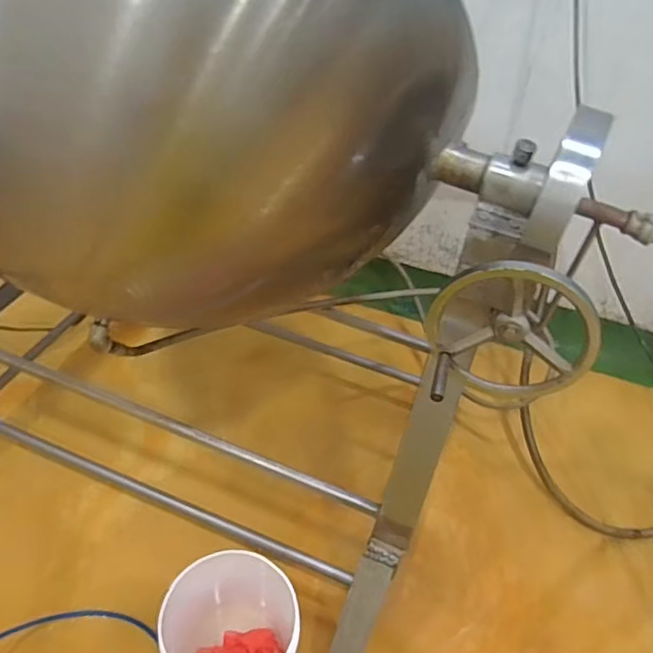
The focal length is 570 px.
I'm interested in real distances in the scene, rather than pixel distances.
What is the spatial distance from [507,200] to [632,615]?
1.222 m

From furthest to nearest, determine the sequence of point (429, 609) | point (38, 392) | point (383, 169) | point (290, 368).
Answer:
point (290, 368) → point (38, 392) → point (429, 609) → point (383, 169)

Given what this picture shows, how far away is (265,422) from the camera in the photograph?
7.160 ft

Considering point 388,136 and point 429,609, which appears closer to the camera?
point 388,136

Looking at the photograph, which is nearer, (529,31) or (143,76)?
(143,76)

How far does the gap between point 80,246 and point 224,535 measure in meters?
0.940

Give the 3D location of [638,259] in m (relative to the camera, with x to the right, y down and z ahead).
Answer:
(1.061, -0.224, 1.958)

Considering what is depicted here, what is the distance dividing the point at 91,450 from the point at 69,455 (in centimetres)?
6.4

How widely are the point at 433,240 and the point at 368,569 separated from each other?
4.362ft

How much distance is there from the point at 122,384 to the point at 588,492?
1.603m

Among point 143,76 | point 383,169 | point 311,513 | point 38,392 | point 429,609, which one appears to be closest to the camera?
point 143,76

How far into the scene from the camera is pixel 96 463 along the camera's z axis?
1705 millimetres

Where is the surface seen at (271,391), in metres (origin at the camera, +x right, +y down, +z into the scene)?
(-0.208, 0.251, 2.164)

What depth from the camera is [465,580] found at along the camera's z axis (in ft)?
5.047

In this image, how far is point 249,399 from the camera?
7.156ft

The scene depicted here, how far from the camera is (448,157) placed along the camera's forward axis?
86.5 cm

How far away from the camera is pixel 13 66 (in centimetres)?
69.0

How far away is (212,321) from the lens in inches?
47.73

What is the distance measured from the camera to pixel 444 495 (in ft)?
5.739

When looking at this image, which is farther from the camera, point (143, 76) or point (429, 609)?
point (429, 609)

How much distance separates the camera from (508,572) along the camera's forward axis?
154.7 centimetres

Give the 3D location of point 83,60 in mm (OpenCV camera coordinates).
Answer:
(-303, -331, 730)

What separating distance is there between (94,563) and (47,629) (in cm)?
19.8
